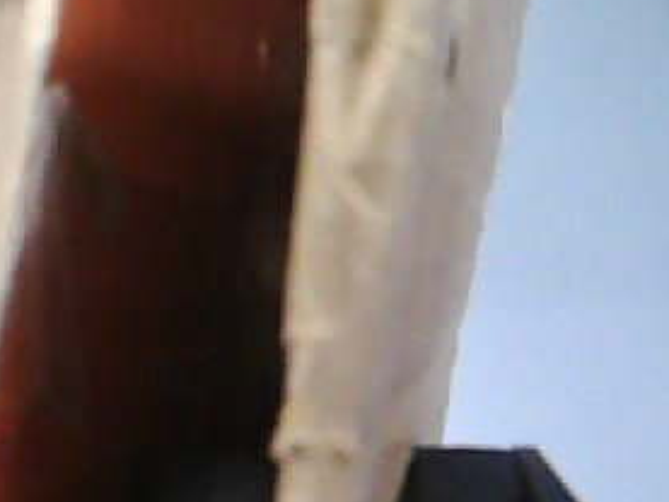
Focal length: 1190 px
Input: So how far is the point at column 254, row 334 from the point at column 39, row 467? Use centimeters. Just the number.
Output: 5.9
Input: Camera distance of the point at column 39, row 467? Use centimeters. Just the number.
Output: 8.8
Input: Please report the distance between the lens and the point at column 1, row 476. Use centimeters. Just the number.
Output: 8.2
